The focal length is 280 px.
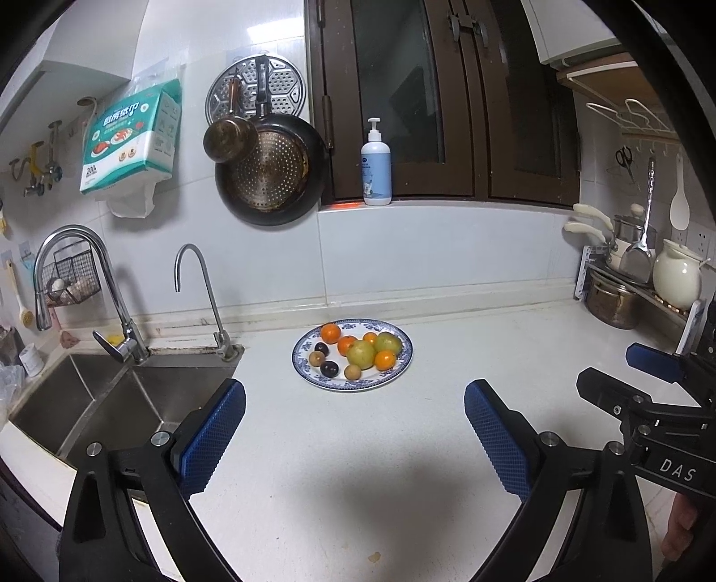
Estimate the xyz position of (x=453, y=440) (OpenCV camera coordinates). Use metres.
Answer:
(0.130, 0.180, 0.312)

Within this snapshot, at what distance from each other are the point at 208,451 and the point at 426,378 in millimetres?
405

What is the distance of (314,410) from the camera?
0.384 m

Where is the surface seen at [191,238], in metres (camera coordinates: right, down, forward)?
(-0.364, -0.145, 0.523)

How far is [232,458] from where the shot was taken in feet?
0.982

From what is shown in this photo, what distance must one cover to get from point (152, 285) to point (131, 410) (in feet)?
1.058

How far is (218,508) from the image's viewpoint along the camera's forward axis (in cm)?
22.7

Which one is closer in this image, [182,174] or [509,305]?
[182,174]

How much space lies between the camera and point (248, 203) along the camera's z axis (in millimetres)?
470

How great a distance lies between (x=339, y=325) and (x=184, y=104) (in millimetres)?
616

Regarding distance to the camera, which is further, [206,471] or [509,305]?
[509,305]

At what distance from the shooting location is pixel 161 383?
52.7 centimetres

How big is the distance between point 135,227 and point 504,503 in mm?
856

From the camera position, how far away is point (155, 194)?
468 millimetres

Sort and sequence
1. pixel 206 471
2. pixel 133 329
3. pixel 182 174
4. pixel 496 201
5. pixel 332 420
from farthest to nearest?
pixel 496 201, pixel 133 329, pixel 182 174, pixel 332 420, pixel 206 471

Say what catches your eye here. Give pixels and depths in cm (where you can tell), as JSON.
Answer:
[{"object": "blue-rimmed white plate", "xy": [313, 381], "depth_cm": 42.8}, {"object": "white kettle", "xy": [676, 278]}, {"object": "steel sink", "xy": [112, 403]}, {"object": "pan", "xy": [269, 170], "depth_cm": 44.3}, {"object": "soap bottle", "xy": [376, 166], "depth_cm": 49.9}]

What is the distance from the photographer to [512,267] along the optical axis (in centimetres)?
60.6

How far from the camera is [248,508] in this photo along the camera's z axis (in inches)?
9.18
